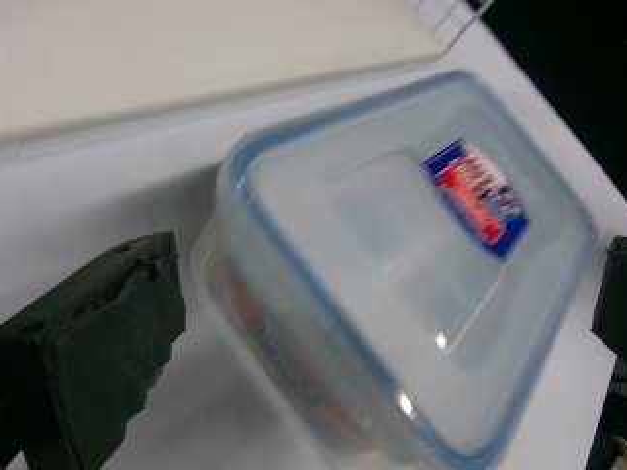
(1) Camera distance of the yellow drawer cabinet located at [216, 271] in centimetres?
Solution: Can't see any yellow drawer cabinet.
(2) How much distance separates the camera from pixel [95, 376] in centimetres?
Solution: Around 6.3 centimetres.
